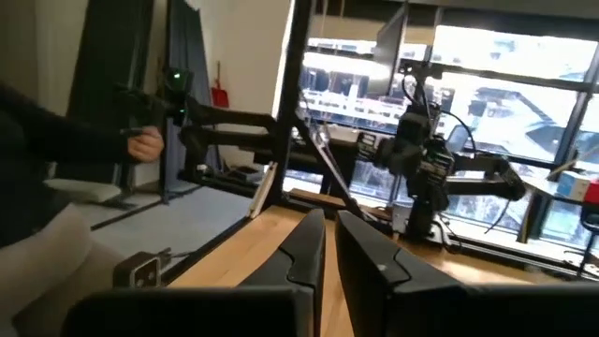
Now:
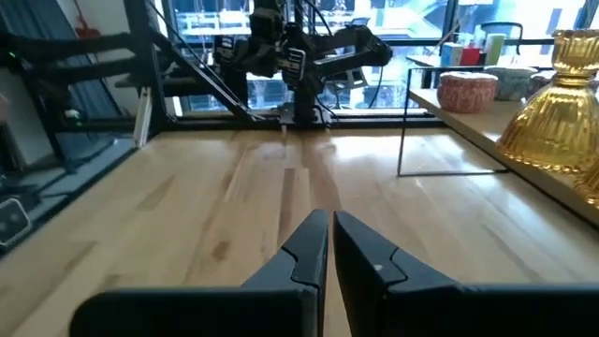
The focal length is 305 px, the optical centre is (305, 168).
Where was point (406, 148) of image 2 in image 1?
hidden
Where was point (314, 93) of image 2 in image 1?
[437, 208]
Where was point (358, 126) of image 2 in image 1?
[481, 257]
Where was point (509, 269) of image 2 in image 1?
out of view
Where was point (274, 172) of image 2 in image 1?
hidden
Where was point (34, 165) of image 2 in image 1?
[140, 187]
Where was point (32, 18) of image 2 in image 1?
[186, 76]
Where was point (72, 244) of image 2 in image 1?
hidden
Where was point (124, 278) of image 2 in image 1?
out of view
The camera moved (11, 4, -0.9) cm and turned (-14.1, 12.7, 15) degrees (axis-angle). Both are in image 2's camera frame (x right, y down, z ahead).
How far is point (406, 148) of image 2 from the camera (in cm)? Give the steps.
Match in image 1: hidden, so can't triangulate
Depth by eye ≈ 64.3 cm
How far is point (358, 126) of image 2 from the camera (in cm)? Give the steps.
Match in image 1: (481, 257)
Lens distortion: small
With the camera's turn undone = (481, 257) rotated by (14.1, -12.7, -15) degrees = (403, 141)
Parallax in x = 403 − 358 = 45 px
Pixels from centre = 403 − 305 = 98 px
Depth = (focal length × move right − pixels from centre × move ahead) / parallax = (305 × 11 − 98 × (-0.9)) / 45 = (3355 − (-88.2)) / 45 = 3443.2 / 45 = 76.5 cm
